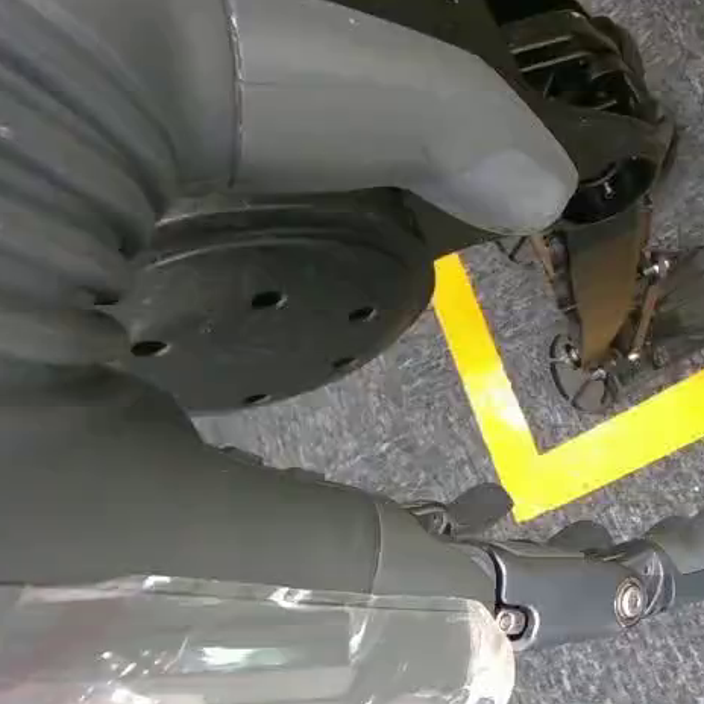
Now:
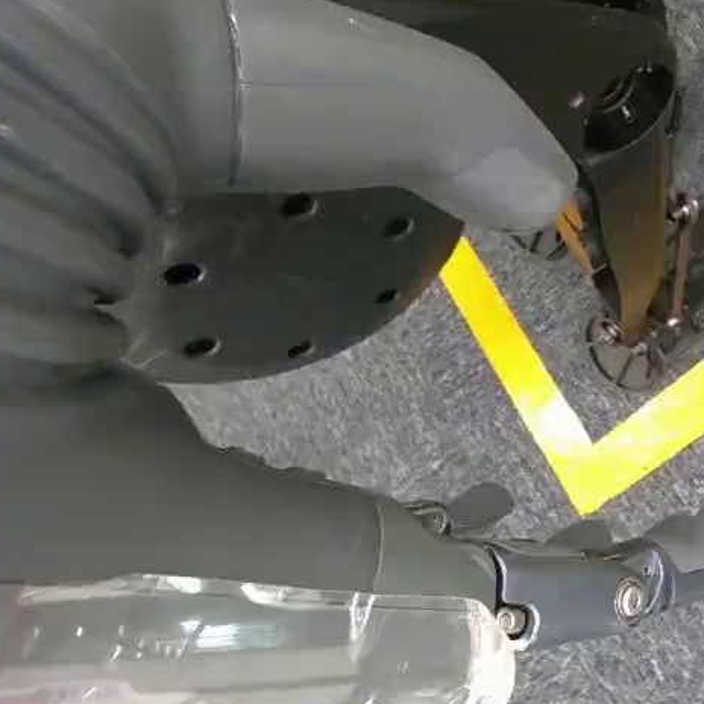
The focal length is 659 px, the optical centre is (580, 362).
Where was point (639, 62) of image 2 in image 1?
[624, 153]
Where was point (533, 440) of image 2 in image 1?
[482, 441]
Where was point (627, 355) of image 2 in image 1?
[584, 379]
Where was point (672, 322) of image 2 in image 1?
[633, 356]
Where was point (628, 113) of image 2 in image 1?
[610, 189]
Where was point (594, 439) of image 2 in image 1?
[541, 450]
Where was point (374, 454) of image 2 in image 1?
[324, 425]
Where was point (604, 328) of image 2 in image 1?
[567, 350]
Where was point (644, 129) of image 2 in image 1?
[621, 208]
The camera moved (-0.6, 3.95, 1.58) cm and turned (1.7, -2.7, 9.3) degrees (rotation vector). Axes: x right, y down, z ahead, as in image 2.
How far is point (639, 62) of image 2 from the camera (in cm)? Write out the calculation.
Match in image 1: (624, 153)
Lens distortion: small
With the camera's turn undone = (624, 153) rotated by (-1.7, 2.7, -9.3) degrees = (622, 167)
Disparity in y = 167 − 62 = 105 px
Pixels from centre = 167 − 362 = -195 px
Depth = (focal length × move down − pixels from centre × move ahead) / disparity = (659 × 3.95 − (-195) × 1.58) / 105 = (2603.05 − (-308.1)) / 105 = 2911.15 / 105 = 27.7 cm
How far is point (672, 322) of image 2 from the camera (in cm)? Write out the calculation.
Match in image 1: (633, 356)
Lens distortion: small
With the camera's turn undone = (633, 356) rotated by (-1.7, 2.7, -9.3) degrees = (664, 364)
Disparity in y = 364 − 322 = 42 px
Pixels from centre = 364 − 362 = 2 px
Depth = (focal length × move down − pixels from centre × move ahead) / disparity = (659 × 3.95 − 2 × 1.58) / 42 = (2603.05 − 3.16) / 42 = 2599.89 / 42 = 61.9 cm
